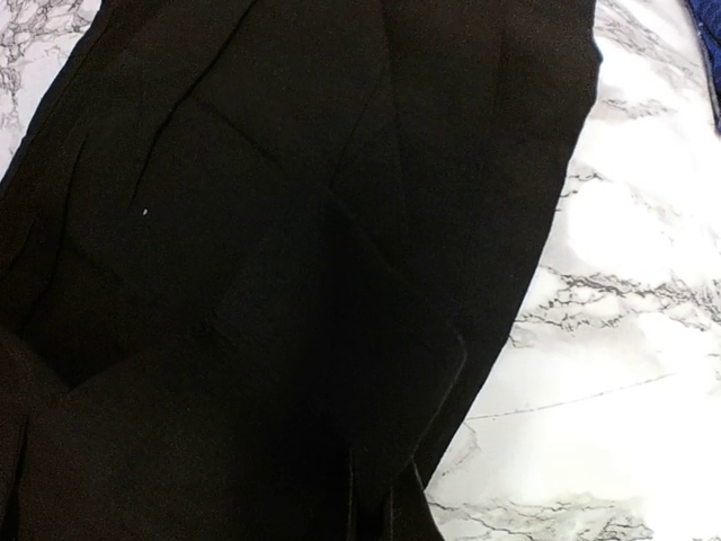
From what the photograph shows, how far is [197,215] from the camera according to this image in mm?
142

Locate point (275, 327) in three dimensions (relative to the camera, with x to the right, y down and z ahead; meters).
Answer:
(-0.025, 0.020, 0.127)

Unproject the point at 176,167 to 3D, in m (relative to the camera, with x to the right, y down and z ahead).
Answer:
(-0.072, -0.041, 0.146)

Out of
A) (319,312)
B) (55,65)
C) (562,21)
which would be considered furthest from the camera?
(55,65)

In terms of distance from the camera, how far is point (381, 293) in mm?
128

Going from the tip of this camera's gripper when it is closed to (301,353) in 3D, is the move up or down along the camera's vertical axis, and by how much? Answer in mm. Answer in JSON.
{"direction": "up", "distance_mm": 24}

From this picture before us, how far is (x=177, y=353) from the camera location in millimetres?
133

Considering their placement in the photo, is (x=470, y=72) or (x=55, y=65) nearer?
(x=470, y=72)

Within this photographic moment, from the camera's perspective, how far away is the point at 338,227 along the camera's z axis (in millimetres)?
138

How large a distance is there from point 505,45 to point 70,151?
213mm

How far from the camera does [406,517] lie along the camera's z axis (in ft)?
0.213

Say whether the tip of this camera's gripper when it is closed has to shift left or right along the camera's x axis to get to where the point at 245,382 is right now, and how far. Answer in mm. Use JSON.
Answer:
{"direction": "left", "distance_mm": 37}

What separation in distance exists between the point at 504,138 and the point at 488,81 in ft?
0.086

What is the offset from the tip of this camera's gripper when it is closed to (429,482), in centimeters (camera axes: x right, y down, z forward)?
(2.9, 3.1, 3.9)

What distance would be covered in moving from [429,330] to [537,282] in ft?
0.181

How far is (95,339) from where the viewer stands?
137 mm

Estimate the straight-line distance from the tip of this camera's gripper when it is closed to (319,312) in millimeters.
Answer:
51

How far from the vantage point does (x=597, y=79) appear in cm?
14.7

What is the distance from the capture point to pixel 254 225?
5.53 inches

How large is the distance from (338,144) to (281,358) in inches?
3.20

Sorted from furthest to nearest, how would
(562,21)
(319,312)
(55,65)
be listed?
(55,65), (562,21), (319,312)

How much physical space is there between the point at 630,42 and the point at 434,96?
14.4 centimetres

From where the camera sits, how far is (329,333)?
0.405 ft

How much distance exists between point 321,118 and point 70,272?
0.128m

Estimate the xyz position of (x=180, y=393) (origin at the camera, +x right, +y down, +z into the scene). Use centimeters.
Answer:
(-6.2, 4.6, 12.8)

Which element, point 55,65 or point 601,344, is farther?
point 55,65
